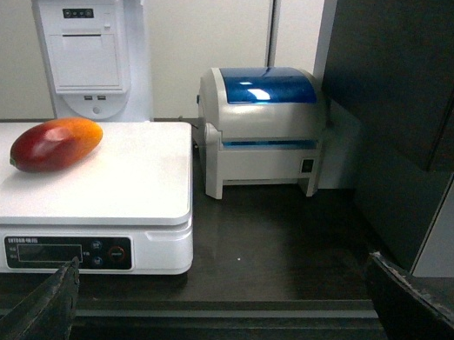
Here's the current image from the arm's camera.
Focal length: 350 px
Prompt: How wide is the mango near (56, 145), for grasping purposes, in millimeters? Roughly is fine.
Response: Maybe 60 millimeters.

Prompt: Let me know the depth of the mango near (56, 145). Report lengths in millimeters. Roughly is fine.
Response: About 403 millimeters from the camera.

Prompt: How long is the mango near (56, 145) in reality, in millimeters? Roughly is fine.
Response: close to 121 millimeters

